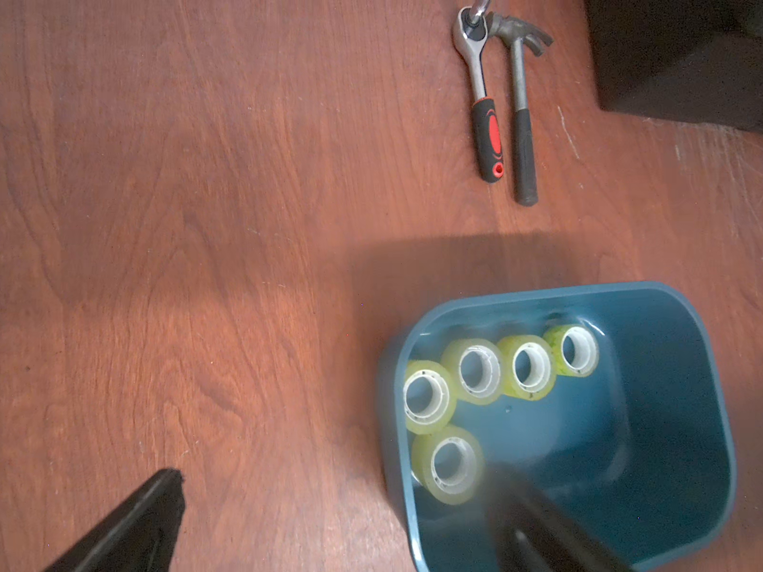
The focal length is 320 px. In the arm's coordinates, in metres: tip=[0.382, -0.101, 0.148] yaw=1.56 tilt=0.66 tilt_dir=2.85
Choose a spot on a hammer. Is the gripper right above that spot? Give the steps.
Hammer: at (519, 34)
Going straight down, the gripper lands at: (295, 401)
Offset right in the image ≈ 0.197 m
Offset up in the image ≈ 0.302 m
Image right, in the arm's axes = (cos(yaw), sin(yaw)) = (cos(1.56), sin(1.56)) = (0.011, 1.000)
Image up, in the arm's axes = (-sin(yaw), cos(yaw)) = (-1.000, 0.011)
Move = offset right × image right + offset up × image up = 0.197 × (0.011, 1.000) + 0.302 × (-1.000, 0.011) = (-0.300, 0.200) m
Goal = tip + move = (0.382, -0.101) + (-0.300, 0.200) = (0.082, 0.099) m
Distance to move = √((-0.300)² + 0.200²) = 0.361 m
Lined up (within 0.02 m)? 0.361 ≥ 0.02, so no
